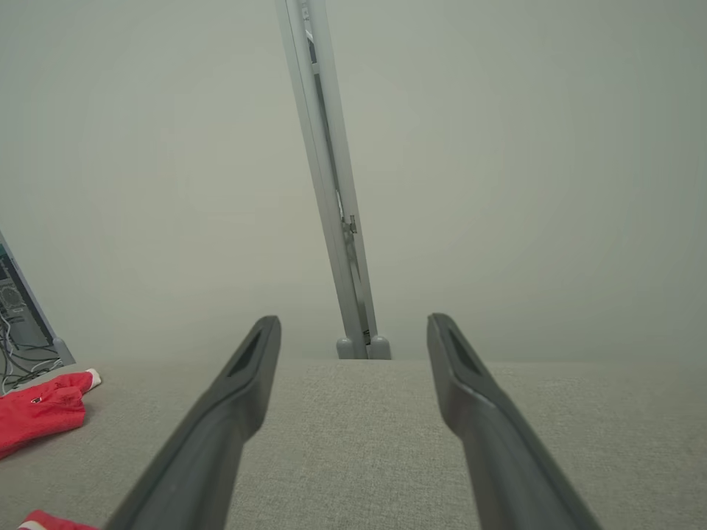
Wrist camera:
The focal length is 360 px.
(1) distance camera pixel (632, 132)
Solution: Roughly 51.1 cm.
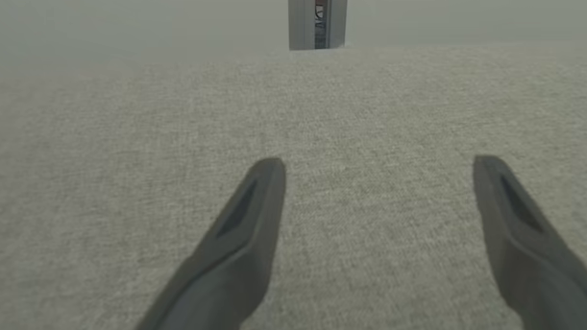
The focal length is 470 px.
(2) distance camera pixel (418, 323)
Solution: Roughly 11.3 cm.
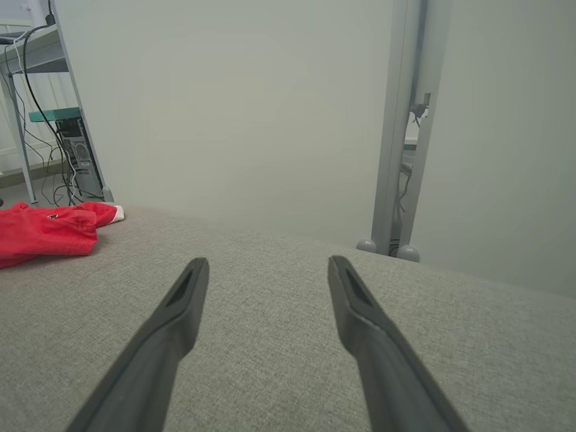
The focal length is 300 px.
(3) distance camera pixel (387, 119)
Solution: Roughly 51.1 cm.
